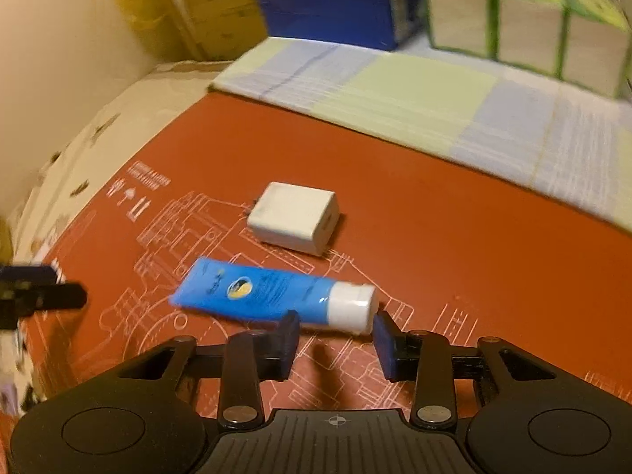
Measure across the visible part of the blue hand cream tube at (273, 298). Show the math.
Physical size: about 3.0 cm
Endpoints: (270, 320), (279, 270)
Size in the image = sqrt((279 - 270)^2 + (320 - 270)^2) = 51 px
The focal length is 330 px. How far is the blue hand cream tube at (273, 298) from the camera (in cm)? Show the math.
Depth = focal length * physical size / size in the image = 330 * 3.0 / 51 = 19.4 cm
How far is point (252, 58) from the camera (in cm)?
42.5
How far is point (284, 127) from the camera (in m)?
0.316
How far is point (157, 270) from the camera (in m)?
0.244
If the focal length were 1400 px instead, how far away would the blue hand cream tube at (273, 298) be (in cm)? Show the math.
Depth = focal length * physical size / size in the image = 1400 * 3.0 / 51 = 82.4 cm
